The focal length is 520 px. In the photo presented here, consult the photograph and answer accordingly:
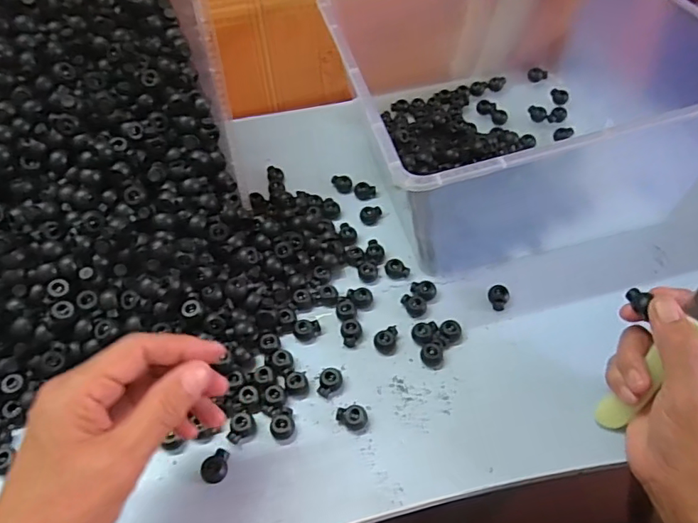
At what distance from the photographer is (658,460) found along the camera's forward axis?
0.32 meters

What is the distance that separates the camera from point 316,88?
2.094ft

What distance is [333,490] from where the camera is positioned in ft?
1.18

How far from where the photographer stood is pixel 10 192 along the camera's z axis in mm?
411

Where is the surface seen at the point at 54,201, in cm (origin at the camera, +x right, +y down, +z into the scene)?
(-22.8, -4.7, 40.9)

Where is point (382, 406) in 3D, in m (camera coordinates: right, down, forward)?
(0.025, 0.109, 0.396)

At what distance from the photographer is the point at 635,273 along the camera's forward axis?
1.522 ft

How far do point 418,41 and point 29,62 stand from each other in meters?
0.41

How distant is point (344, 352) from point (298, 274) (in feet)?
0.28

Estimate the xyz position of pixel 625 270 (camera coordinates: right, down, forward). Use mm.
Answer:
(251, 8, 468)

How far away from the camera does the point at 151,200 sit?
16.79 inches

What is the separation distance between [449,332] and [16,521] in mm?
302

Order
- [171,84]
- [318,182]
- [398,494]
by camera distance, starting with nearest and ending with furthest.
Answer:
[398,494] < [171,84] < [318,182]

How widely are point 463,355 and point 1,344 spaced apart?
35.6 cm

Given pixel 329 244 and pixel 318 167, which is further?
pixel 318 167

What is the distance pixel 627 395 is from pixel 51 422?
344 mm

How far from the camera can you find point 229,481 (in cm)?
36.3

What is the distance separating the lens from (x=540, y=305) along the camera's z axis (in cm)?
44.5

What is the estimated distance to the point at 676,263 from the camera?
1.506 ft

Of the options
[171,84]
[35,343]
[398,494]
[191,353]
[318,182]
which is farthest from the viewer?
[318,182]

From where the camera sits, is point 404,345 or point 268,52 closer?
point 404,345

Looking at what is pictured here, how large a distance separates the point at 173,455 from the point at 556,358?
29.8 centimetres

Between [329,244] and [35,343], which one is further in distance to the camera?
[329,244]
